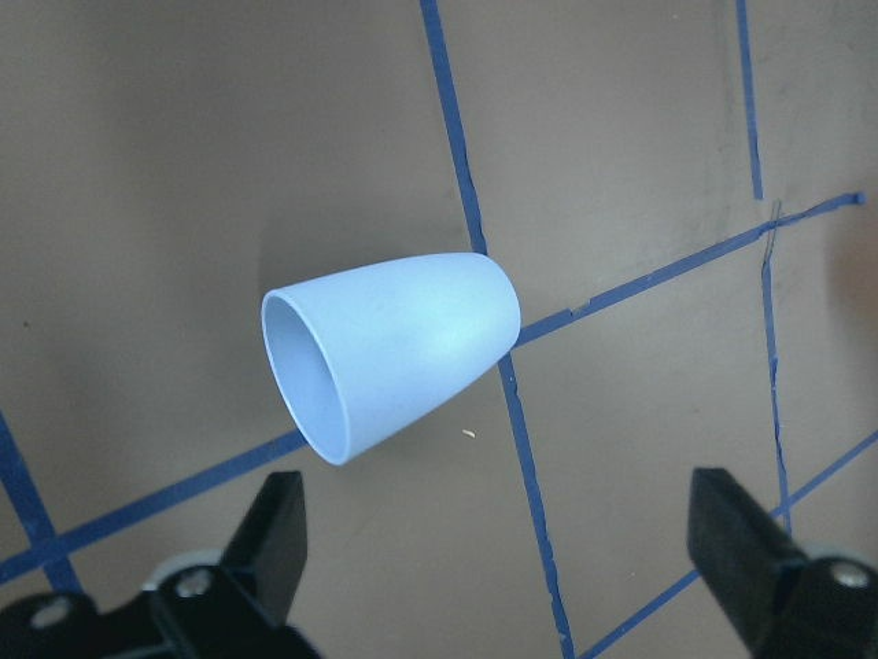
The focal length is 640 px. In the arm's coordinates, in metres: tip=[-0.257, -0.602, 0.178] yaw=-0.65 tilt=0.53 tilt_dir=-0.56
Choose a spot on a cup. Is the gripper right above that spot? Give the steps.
Cup: pixel (373, 343)
Spot straight below the gripper: (353, 394)
Offset right in the image: about 0.012 m
Offset up in the image: about 0.018 m
Image right, in the arm's axes = (cos(yaw), sin(yaw)) = (cos(-0.65), sin(-0.65)) = (0.796, -0.605)
Image up, in the arm's axes = (-sin(yaw), cos(yaw)) = (0.605, 0.796)
Move = offset right * image right + offset up * image up = 0.012 * (0.796, -0.605) + 0.018 * (0.605, 0.796) = (0.020, 0.007) m
Goal = tip + move = (-0.257, -0.602) + (0.020, 0.007) = (-0.237, -0.595) m
Distance to move = sqrt(0.020^2 + 0.007^2) = 0.021 m
Lined up (within 0.02 m)? 0.021 >= 0.02, so no
